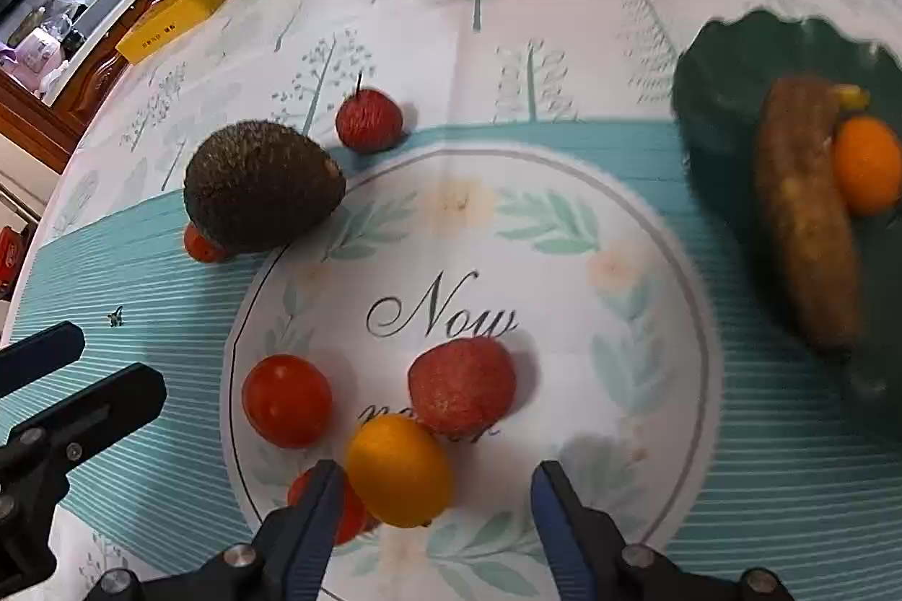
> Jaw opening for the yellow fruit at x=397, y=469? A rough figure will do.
around 1in
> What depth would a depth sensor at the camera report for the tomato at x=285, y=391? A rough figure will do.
around 6in
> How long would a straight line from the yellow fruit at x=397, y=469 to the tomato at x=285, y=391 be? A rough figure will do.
around 2in
